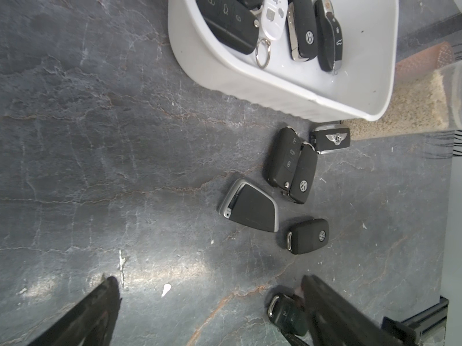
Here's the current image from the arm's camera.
Prompt: Which direction, right or left, would you tug the car key near (307, 234) to get it nearer the middle of the image?
Response: left

Prompt: After a horizontal flip of this photo, the car key near (307, 234) would be on which side of the gripper: left or right?
Response: left

